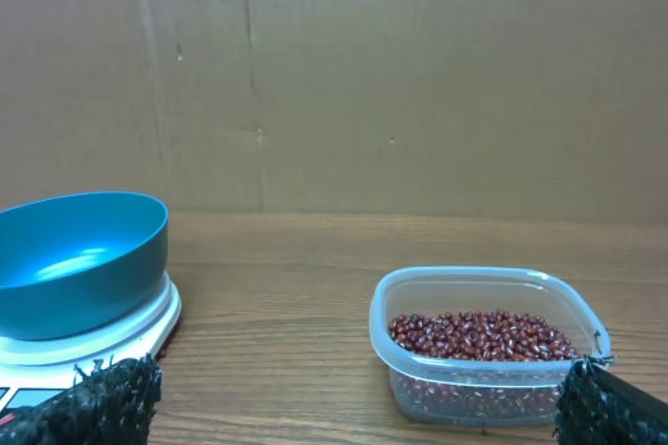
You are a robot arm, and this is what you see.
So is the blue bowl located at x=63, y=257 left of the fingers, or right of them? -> Left.
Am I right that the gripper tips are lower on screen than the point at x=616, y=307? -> Yes.
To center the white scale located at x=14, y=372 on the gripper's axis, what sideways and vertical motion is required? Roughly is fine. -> 26cm to the left, then 15cm down.
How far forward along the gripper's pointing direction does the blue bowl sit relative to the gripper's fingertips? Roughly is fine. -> 28cm.
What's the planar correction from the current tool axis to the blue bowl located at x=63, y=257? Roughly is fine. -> 30cm to the left, then 12cm down.
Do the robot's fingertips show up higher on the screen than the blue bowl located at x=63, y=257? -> No.
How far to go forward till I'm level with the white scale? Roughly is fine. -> 16cm.
